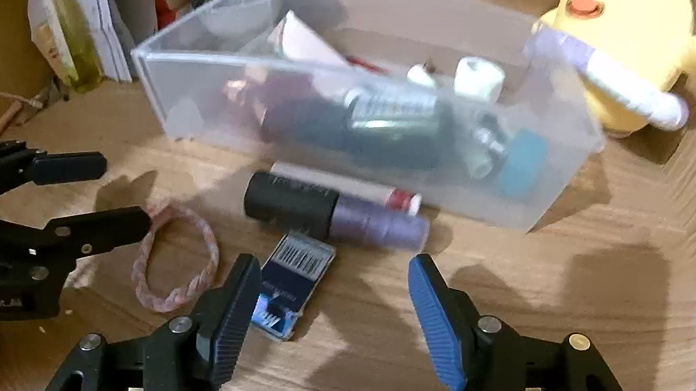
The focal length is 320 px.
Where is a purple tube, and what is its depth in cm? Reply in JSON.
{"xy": [362, 221], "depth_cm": 14.7}
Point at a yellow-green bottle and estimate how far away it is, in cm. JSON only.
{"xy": [84, 75], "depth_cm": 28.7}
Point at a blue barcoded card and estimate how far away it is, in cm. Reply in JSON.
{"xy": [298, 263], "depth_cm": 14.7}
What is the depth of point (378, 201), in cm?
16.1
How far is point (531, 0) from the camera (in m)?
0.261
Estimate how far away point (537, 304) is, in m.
0.130
